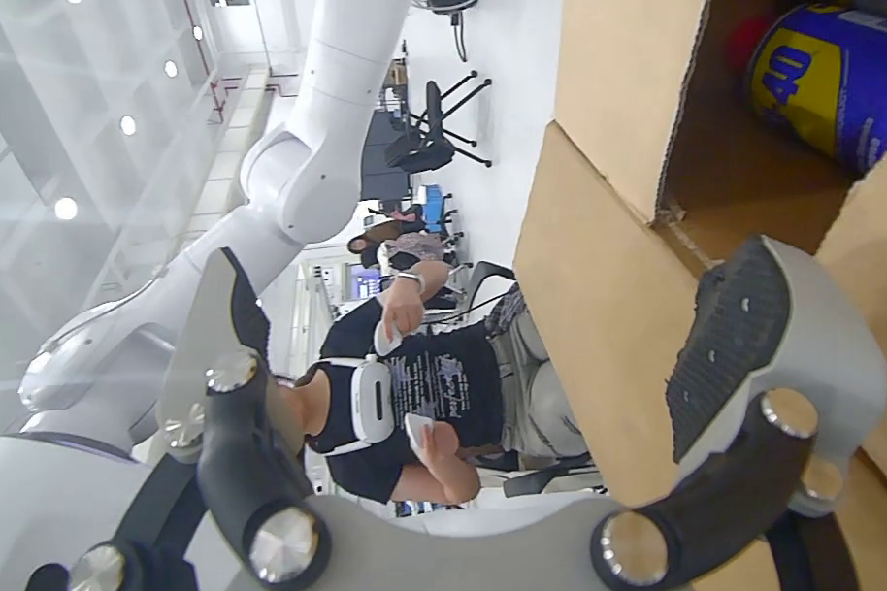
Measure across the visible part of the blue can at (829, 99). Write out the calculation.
Physical span ≈ 5.9 cm
Edge pixels: (816, 148), (854, 10)
Apparent span = sqrt((854 - 816)^2 + (148 - 10)^2) = 143 px
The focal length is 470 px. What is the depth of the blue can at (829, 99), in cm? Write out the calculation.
Distance from the camera = focal length * physical span / apparent span = 470 * 5.9 / 143 = 19.4 cm
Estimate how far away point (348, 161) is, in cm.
50.6
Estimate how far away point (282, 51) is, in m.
6.013
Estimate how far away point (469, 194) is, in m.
4.038
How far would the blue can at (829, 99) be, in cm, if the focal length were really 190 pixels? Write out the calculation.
Distance from the camera = focal length * physical span / apparent span = 190 * 5.9 / 143 = 7.8 cm
